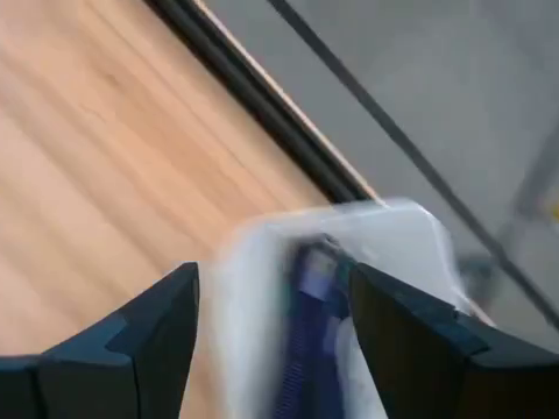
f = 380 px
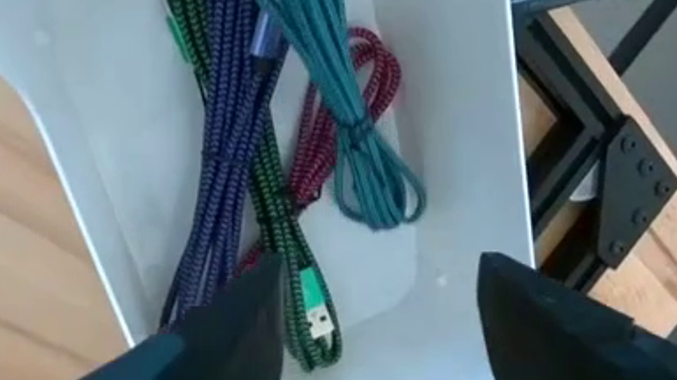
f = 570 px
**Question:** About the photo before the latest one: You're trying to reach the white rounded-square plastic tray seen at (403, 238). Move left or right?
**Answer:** The white rounded-square plastic tray seen at (403, 238)? right.

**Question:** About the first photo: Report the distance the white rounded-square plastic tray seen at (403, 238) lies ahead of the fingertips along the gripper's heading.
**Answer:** Looks like 127 mm.

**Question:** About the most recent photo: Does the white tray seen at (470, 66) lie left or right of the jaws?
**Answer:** From what I can see, right.

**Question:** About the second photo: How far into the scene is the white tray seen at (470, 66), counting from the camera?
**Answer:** Roughly 200 mm from the viewpoint.

